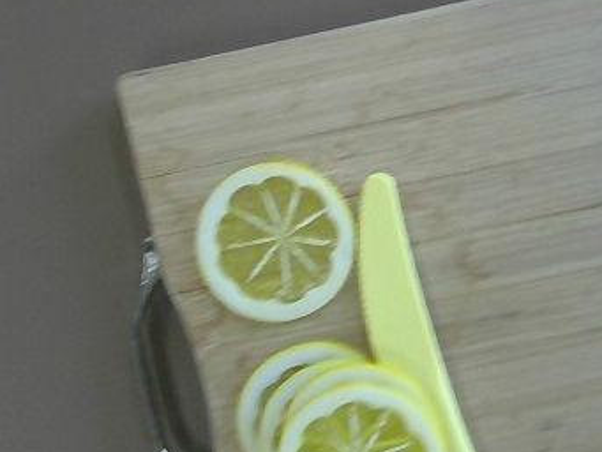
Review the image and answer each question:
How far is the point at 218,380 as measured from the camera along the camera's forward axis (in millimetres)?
305

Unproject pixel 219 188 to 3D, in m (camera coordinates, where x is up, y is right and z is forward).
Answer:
(0.014, -0.029, 0.297)

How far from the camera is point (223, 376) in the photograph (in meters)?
0.305

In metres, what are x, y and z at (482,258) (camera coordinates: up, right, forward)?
(-0.012, 0.066, 0.301)

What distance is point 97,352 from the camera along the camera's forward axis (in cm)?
32.2

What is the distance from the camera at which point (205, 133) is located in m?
0.301

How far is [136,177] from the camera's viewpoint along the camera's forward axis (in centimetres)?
31.9

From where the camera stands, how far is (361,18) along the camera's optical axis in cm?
31.5

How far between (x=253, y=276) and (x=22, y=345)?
97 mm

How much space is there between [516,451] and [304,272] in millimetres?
100

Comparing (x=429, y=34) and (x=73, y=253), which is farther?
(x=73, y=253)

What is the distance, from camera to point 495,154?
0.982 feet

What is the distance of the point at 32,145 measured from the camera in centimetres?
31.9

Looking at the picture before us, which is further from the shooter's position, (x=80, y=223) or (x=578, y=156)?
(x=80, y=223)

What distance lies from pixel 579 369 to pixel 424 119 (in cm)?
10.7

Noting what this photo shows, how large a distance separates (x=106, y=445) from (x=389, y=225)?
0.453 ft

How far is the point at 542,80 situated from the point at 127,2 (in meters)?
0.161

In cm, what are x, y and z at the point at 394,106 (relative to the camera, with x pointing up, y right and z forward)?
(4.4, 3.4, 29.9)

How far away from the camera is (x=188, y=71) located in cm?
30.0

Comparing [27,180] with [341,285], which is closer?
[341,285]

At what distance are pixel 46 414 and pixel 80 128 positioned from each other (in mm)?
111
